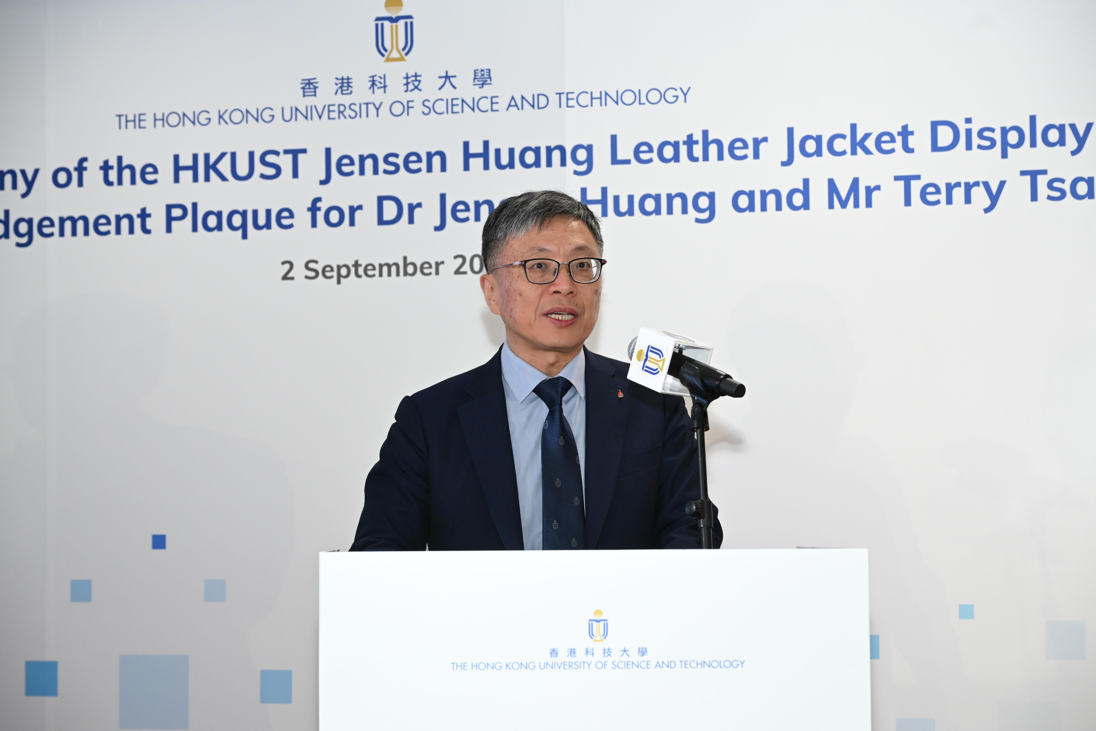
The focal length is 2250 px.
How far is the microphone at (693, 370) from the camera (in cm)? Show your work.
Edges: (631, 360), (744, 386)
Actual size parallel to the image plane ≈ 16.4 cm
Apparent size = √((744 - 631)² + (386 - 360)²) = 116 px
Depth = focal length × actual size / apparent size = 2250 × 16.4 / 116 = 318.1 cm
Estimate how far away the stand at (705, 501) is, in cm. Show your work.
Edges: (694, 366), (708, 548)
Actual size parallel to the image plane ≈ 25.4 cm
Apparent size = √((708 - 694)² + (548 - 366)²) = 183 px
Depth = focal length × actual size / apparent size = 2250 × 25.4 / 183 = 312.3 cm
